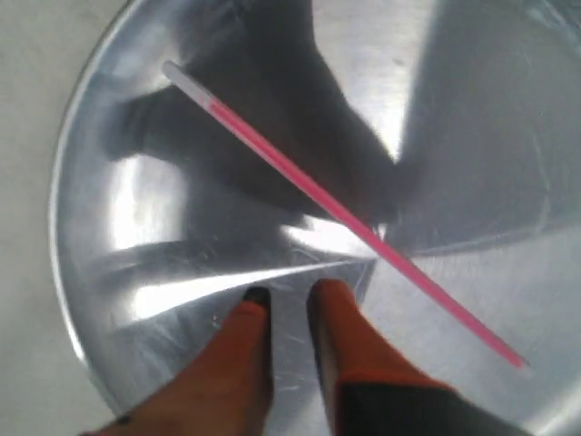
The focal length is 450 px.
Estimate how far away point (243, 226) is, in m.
0.185
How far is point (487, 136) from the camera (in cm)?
16.5
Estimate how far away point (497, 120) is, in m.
0.163
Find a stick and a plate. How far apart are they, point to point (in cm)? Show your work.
Stick: pixel (336, 205), depth ≈ 18.0 cm
Plate: pixel (101, 219), depth ≈ 18.5 cm
Offset in the image plane ≈ 9.6 cm
Depth offset = 18.5 - 18.0 = 0.5 cm
Total distance = √(offset in the image plane² + depth offset²) = √(9.6² + 0.5²) = 9.6 cm
